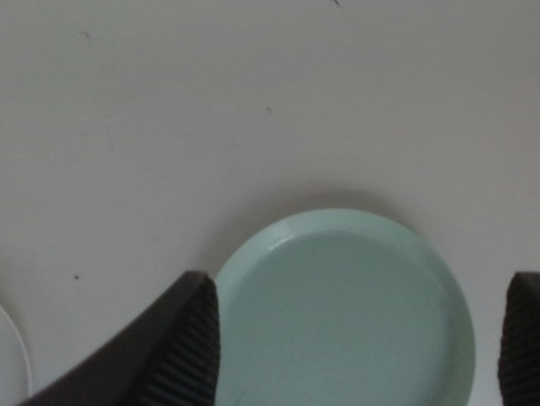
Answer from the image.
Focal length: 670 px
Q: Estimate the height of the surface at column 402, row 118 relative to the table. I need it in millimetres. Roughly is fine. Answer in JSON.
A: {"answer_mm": 0}
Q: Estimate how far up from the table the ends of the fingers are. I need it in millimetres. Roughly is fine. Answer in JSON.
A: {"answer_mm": 363}
